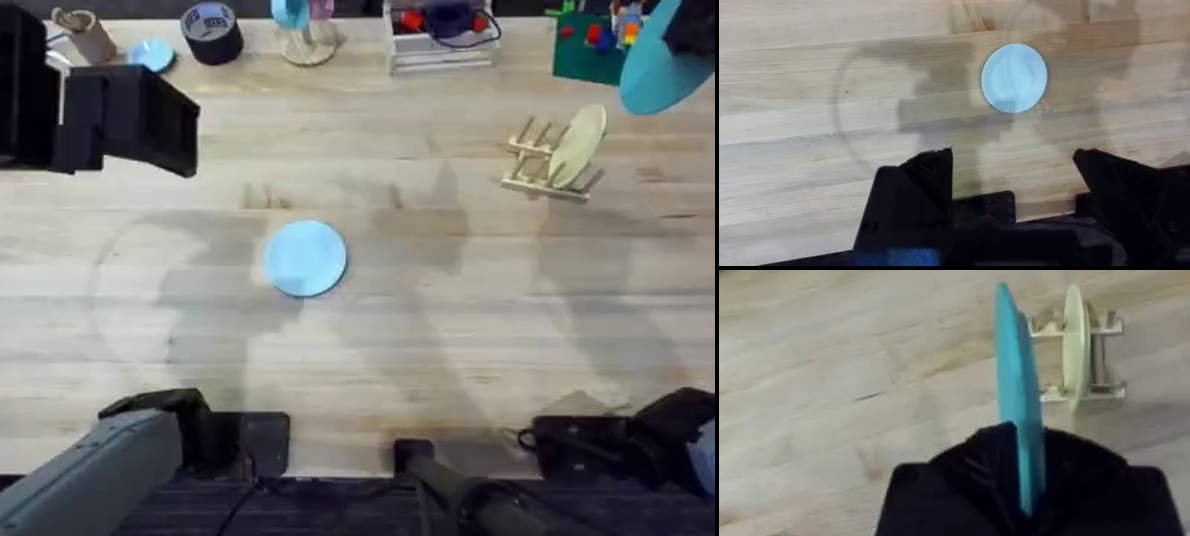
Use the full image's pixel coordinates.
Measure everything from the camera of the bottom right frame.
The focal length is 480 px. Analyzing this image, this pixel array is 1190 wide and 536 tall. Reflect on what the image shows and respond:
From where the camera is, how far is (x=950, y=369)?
52.1 centimetres

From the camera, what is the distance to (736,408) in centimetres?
57.9

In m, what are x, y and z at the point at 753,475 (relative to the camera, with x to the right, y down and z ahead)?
(-0.217, 0.079, 0.561)

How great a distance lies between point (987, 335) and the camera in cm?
51.4

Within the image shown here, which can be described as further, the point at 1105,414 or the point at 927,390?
the point at 927,390

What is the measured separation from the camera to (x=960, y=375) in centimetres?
51.7

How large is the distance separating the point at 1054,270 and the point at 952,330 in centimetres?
12.8

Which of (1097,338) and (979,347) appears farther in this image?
(979,347)

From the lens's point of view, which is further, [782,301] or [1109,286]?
[782,301]

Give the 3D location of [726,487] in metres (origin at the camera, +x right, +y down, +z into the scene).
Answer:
(-0.248, 0.092, 0.567)

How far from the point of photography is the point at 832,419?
21.53 inches

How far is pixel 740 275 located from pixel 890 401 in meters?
0.245

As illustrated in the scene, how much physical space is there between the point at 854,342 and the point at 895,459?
5.49 inches

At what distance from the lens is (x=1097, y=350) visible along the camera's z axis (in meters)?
0.482

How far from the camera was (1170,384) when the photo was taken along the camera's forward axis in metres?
0.458

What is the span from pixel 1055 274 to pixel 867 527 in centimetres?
33.4

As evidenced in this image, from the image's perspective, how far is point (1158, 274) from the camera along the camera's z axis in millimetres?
477
